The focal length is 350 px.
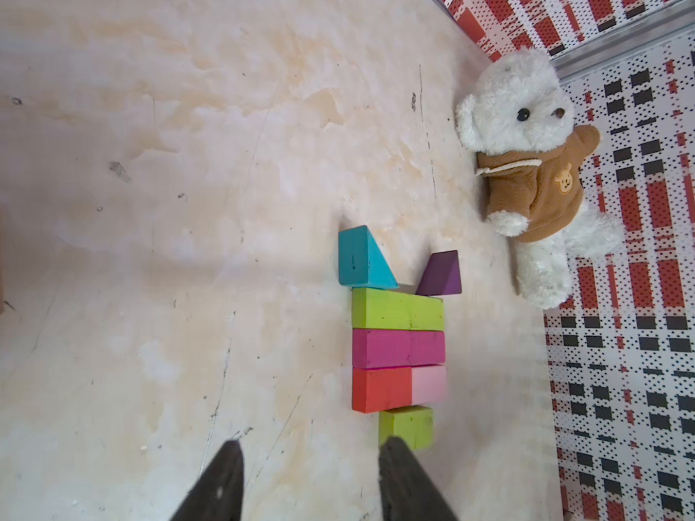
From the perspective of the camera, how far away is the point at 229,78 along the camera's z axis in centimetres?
21.7

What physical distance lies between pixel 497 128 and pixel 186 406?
0.443 meters

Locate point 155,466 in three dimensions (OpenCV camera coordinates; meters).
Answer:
(-0.096, 0.096, 0.163)

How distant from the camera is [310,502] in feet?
0.758

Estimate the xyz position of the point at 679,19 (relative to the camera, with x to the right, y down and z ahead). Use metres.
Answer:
(0.490, -0.338, 0.578)

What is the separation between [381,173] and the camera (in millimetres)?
330

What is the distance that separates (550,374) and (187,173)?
0.708 metres

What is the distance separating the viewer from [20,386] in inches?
5.02

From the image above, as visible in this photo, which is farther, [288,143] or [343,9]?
[343,9]

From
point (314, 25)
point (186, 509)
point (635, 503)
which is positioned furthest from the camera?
point (635, 503)

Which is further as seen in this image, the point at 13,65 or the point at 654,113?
the point at 654,113

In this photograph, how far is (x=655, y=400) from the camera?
0.583m

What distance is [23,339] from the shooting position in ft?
0.425

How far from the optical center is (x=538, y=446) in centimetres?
56.2

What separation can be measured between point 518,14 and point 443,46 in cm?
20.5

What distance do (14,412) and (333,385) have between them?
0.599 ft

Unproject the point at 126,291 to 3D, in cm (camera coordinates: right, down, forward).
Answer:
(-10.9, 1.4, 16.0)

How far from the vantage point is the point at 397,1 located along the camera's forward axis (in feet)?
1.266

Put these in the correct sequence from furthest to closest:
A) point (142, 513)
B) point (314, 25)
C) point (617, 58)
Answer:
point (617, 58)
point (314, 25)
point (142, 513)

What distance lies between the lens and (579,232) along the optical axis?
1.780ft

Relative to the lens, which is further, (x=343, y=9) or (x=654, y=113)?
(x=654, y=113)

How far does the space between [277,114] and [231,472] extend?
0.220 m

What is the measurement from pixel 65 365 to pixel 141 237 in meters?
0.064
